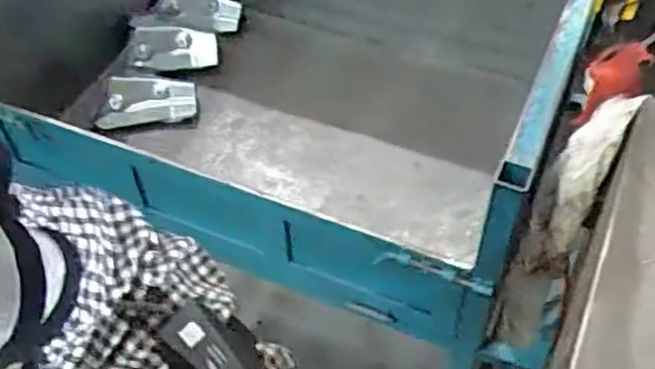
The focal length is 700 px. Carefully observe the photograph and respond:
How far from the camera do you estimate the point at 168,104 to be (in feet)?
4.556

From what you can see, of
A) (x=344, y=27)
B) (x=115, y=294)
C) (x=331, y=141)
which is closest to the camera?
(x=115, y=294)

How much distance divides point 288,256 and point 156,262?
0.715m

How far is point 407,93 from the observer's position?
4.726ft

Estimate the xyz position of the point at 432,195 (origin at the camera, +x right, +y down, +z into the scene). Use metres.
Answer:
(0.198, 0.021, 1.307)

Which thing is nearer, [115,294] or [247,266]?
[115,294]

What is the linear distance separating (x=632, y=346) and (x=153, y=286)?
0.441m

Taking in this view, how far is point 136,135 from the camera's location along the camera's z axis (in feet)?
4.595

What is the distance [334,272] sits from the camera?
3.597ft

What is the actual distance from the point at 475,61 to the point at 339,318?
627 millimetres

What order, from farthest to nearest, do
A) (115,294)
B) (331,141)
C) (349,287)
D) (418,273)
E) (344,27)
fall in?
(344,27) > (331,141) > (349,287) > (418,273) > (115,294)

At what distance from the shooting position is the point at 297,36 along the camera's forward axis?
1561mm

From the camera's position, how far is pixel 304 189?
4.455 feet

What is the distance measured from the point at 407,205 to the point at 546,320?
0.331m

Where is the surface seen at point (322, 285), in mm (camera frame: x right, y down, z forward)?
(-9, 166, 1150)

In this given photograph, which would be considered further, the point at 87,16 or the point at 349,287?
the point at 87,16

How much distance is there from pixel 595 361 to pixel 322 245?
499 mm

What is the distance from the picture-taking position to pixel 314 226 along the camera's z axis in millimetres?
1024

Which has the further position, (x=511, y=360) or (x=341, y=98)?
(x=341, y=98)

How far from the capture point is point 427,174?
4.304 feet

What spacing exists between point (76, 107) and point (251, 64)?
0.370m

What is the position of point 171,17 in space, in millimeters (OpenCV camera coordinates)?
(-350, -374, 1559)

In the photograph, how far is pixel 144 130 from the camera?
1403 millimetres
